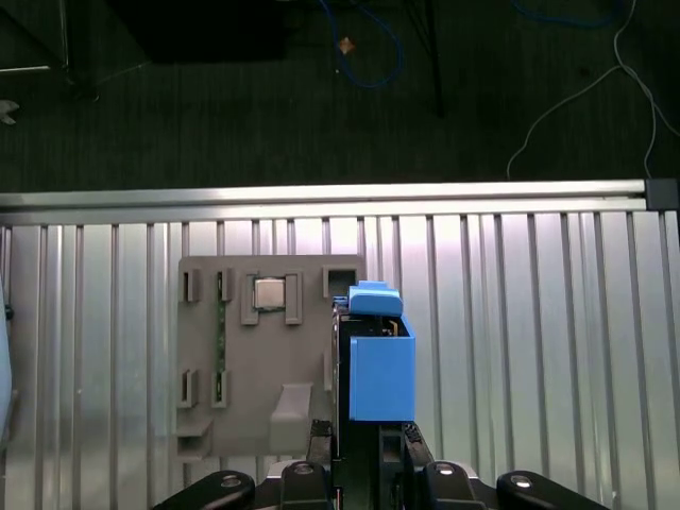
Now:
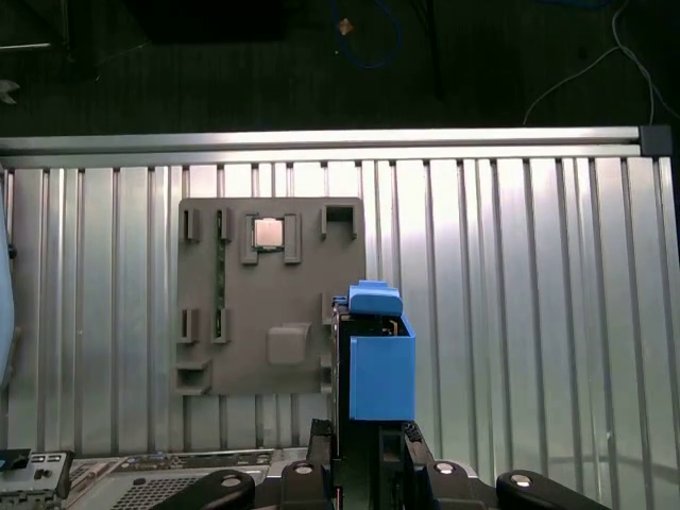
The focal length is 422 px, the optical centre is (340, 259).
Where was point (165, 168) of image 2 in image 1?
[164, 224]
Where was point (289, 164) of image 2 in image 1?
[290, 220]
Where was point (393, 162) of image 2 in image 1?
[396, 217]
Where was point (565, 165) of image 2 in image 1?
[571, 219]
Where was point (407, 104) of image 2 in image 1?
[408, 124]
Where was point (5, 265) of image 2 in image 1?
[3, 326]
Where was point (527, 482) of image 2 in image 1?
on the gripper
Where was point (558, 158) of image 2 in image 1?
[563, 213]
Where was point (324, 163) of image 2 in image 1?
[326, 219]
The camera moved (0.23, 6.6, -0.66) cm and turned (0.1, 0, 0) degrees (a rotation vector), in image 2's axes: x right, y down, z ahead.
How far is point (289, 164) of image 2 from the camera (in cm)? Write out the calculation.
Same point in image 1: (290, 220)
Lens distortion: small
With the camera's turn undone = (290, 220) rotated by (-0.1, 0, 0) degrees = (290, 221)
Disparity in y = 221 - 164 = 57 px
Pixels from centre = 221 - 259 = -38 px
Depth = (focal length · move down - pixels from centre · move ahead) / disparity = (422 · 6.6 - (-38) · (-0.66)) / 57 = (2785.2 - 25.08) / 57 = 2760.12 / 57 = 48.4 cm
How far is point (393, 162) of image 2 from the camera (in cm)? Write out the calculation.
Same point in image 1: (396, 217)
Lens distortion: small
With the camera's turn undone = (396, 217) rotated by (-0.1, 0, 0) degrees = (396, 218)
Disparity in y = 218 - 162 = 56 px
Pixels from centre = 218 - 259 = -41 px
Depth = (focal length · move down - pixels from centre · move ahead) / disparity = (422 · 6.6 - (-41) · (-0.66)) / 56 = (2785.2 - 27.06) / 56 = 2758.14 / 56 = 49.3 cm
